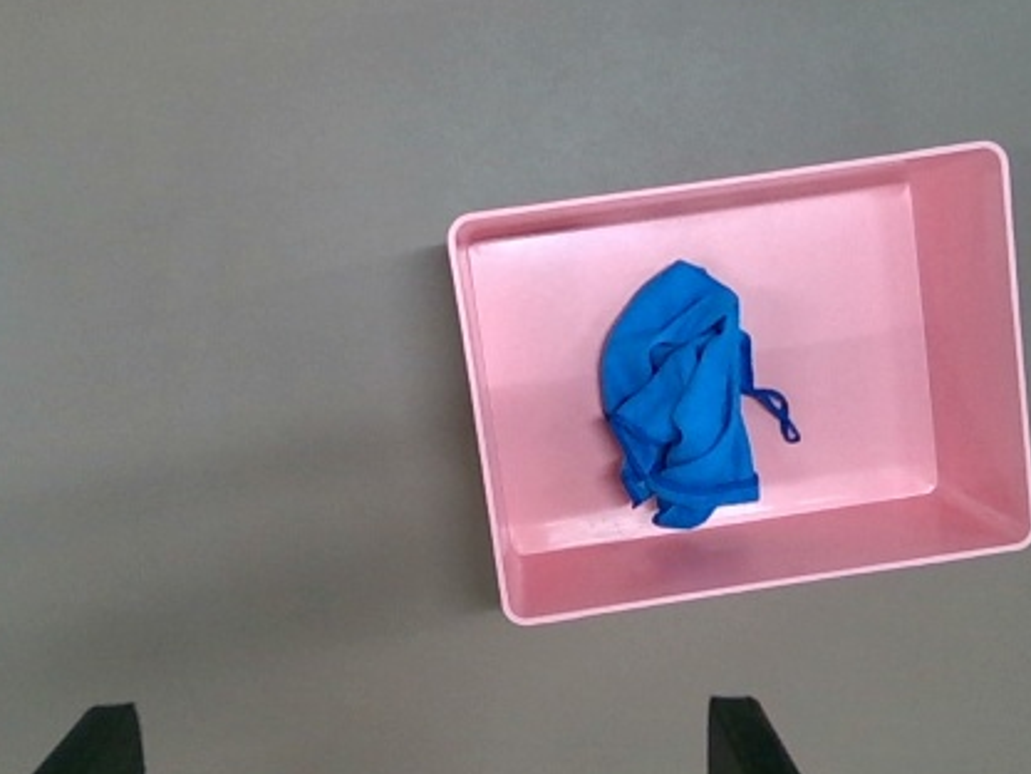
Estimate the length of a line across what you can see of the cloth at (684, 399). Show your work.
Real span ~ 14.8 cm
Endpoints: (635, 295), (733, 501)
Span in pixels = sqrt((733 - 635)**2 + (501 - 295)**2) = 228 px
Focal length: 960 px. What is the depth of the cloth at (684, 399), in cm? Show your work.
Distance from the camera = focal length * real span / span in pixels = 960 * 14.8 / 228 = 62.3 cm
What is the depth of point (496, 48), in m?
0.61
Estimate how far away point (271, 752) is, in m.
0.67
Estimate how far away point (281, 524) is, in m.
0.65
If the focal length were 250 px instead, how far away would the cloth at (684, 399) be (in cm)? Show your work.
Distance from the camera = focal length * real span / span in pixels = 250 * 14.8 / 228 = 16.2 cm
